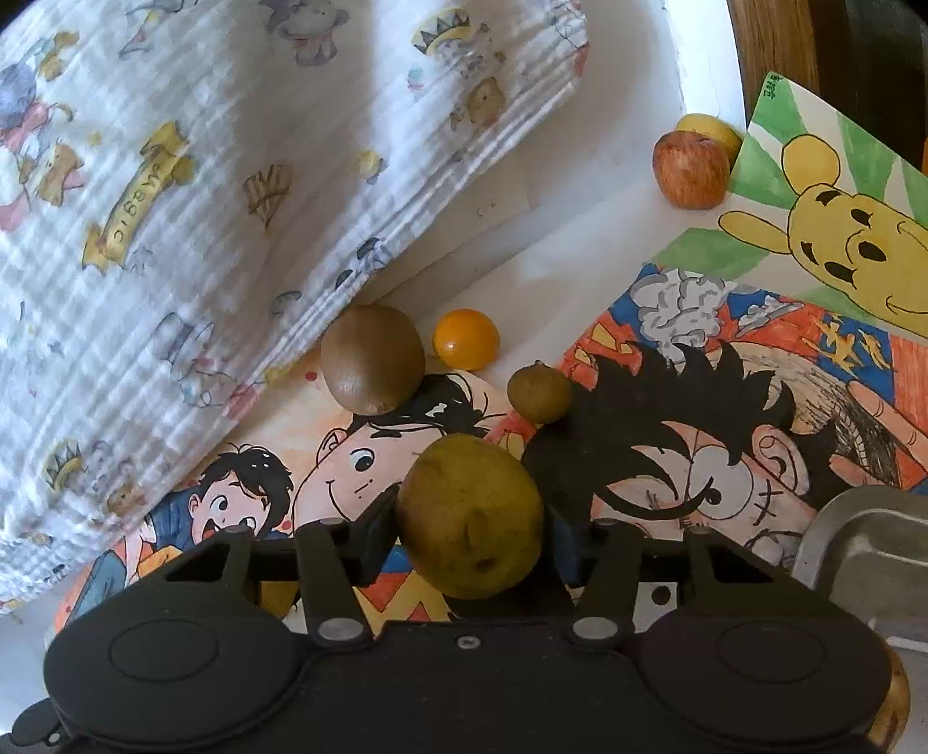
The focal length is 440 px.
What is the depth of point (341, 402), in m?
0.22
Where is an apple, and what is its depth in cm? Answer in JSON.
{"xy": [691, 163], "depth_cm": 24.4}
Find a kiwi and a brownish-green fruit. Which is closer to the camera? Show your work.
Kiwi: pixel (539, 391), depth ≈ 18.3 cm
Brownish-green fruit: pixel (468, 506), depth ≈ 11.4 cm
Comparison: 11.4 < 18.3
Answer: brownish-green fruit
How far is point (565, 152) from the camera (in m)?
0.27
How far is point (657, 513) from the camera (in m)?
0.15
